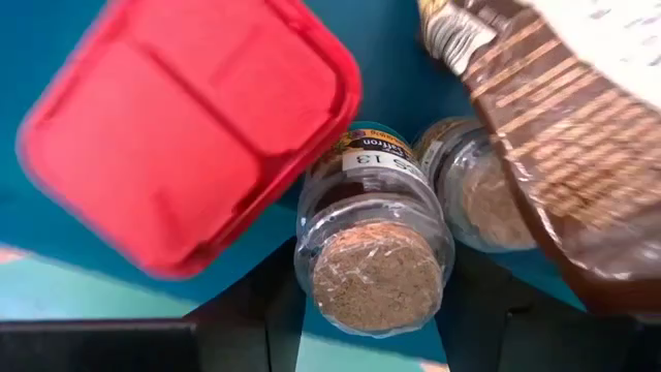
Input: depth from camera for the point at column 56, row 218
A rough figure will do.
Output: 15 cm
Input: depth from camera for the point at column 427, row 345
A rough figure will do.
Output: 17 cm
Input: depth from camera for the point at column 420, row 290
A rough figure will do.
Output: 8 cm
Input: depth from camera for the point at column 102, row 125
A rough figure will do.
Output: 7 cm
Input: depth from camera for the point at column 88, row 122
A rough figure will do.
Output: 7 cm
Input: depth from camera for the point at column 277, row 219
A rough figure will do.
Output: 15 cm
